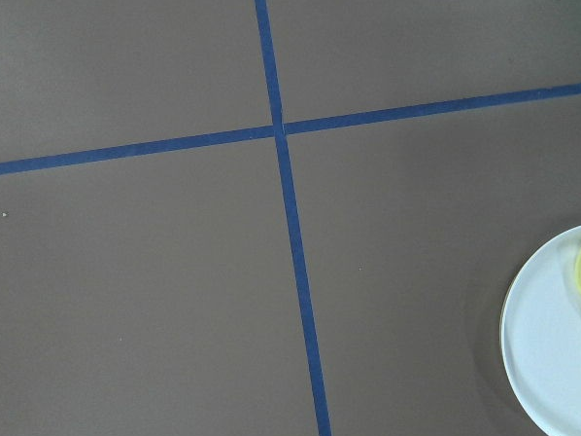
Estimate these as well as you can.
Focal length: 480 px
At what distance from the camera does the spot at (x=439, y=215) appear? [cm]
38.2 cm.
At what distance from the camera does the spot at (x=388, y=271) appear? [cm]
37.9 cm.
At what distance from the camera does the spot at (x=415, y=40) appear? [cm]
40.1 cm.
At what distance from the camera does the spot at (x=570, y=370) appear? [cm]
36.3 cm.
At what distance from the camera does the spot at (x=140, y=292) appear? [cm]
38.4 cm.
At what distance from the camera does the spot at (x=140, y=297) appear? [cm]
38.4 cm.
